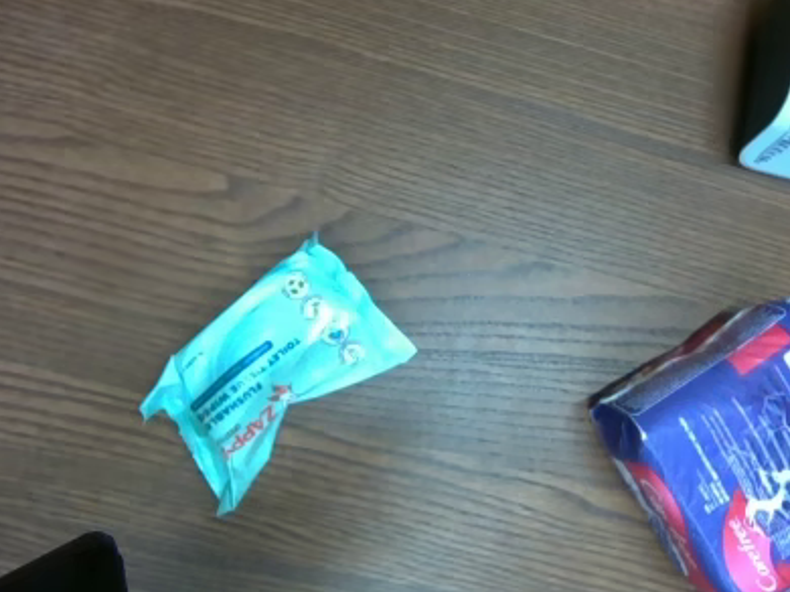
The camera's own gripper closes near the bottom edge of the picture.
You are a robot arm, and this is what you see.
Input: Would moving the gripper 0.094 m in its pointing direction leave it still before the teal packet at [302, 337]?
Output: yes
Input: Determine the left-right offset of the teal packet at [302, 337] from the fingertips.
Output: 7.6 cm left
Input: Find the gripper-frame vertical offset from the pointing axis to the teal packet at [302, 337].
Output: 7.2 cm down
